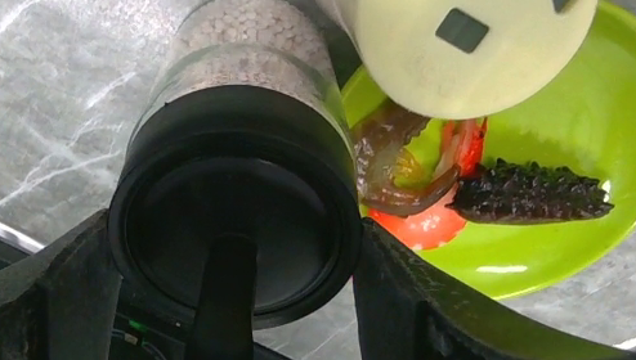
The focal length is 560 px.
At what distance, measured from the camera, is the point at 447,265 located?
0.280m

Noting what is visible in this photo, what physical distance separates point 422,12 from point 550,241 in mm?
198

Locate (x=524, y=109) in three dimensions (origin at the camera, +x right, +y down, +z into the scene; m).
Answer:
(0.086, -0.030, 0.240)

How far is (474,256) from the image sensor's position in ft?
0.918

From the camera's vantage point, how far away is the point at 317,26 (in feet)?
0.692

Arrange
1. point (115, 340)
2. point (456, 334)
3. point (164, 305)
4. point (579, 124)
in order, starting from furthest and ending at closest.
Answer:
point (115, 340)
point (579, 124)
point (164, 305)
point (456, 334)

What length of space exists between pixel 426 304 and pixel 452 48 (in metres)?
0.052

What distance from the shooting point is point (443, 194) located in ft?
0.759

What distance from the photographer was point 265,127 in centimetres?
11.7

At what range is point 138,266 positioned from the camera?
0.127 meters

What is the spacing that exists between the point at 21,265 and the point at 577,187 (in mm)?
214

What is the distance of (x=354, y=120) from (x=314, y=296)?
0.341ft

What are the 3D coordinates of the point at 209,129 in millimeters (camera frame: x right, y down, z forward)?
(-23, -11, 115)

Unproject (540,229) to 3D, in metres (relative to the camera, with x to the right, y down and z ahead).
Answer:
(0.103, 0.023, 0.273)

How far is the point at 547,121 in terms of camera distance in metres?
0.244

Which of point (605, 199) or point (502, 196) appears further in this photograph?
point (605, 199)

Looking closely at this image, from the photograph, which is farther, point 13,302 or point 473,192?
point 473,192

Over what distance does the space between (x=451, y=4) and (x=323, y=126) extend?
40 millimetres

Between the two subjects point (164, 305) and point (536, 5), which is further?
point (164, 305)

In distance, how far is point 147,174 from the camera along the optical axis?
4.56 inches

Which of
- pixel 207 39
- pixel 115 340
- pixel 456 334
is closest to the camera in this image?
pixel 456 334

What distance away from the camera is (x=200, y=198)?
11.9 cm
